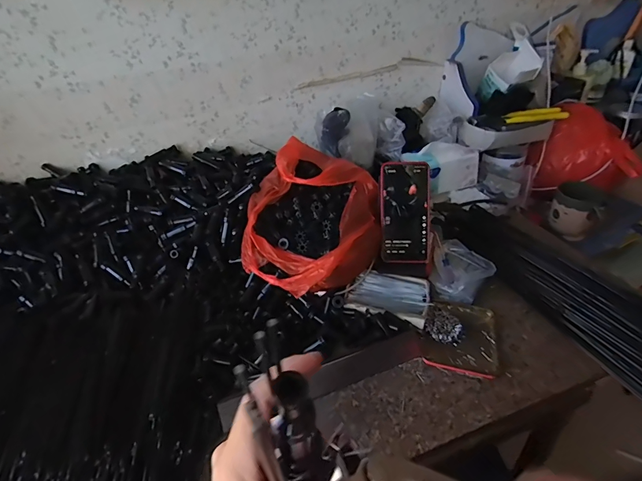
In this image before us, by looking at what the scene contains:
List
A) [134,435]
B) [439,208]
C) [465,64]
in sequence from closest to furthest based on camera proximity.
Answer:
[134,435], [439,208], [465,64]

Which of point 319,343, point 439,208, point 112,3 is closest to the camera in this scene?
point 319,343

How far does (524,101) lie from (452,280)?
0.551 m

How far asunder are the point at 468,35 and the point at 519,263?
59.2 cm

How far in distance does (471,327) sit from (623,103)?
2.940ft

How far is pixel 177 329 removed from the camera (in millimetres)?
546

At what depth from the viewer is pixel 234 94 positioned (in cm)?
77.5

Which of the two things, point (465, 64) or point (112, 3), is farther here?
point (465, 64)

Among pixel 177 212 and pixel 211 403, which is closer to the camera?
pixel 211 403

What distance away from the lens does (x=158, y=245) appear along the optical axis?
0.659m

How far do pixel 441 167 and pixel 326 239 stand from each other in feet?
1.215

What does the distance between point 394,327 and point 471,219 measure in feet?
1.032

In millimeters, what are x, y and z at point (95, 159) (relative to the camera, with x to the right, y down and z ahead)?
(-469, -169, 748)

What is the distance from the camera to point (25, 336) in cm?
53.0

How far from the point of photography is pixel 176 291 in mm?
595

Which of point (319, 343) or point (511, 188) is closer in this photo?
point (319, 343)

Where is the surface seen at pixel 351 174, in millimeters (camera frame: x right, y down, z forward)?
(51, -113, 624)

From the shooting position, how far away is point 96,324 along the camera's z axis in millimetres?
553

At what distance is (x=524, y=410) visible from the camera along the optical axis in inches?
19.23

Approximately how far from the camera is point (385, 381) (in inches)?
20.70

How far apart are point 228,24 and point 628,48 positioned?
1068 mm

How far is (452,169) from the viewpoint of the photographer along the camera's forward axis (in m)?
0.816

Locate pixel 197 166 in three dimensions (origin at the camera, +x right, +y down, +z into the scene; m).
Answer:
(-0.255, -0.155, 0.753)
